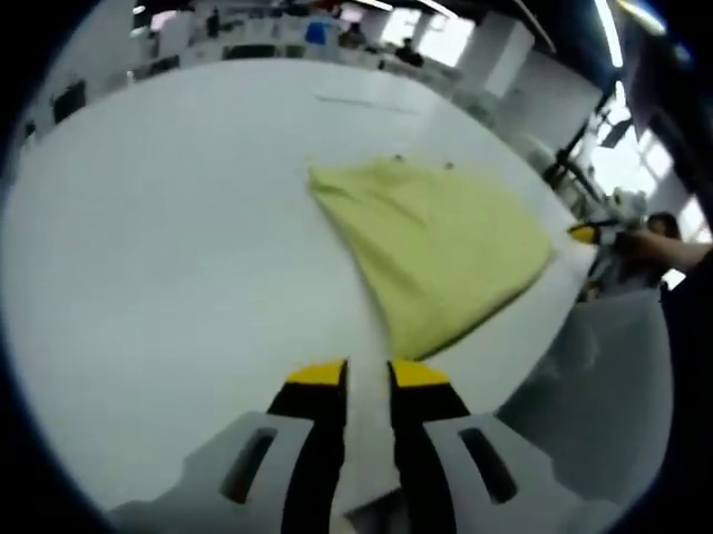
In the actual world, point <511, 134> is how far from point <464, 346>? No need to be exact.
Answer:
Estimated: 5177 mm.
Can you tell how far point <479, 105> is from the camera? No need to be exact.
Answer:
It's about 2762 mm away.
Where along the depth axis is point <264, 154>, counting from the camera? No need to be exact.
Answer:
It's about 252 mm away.
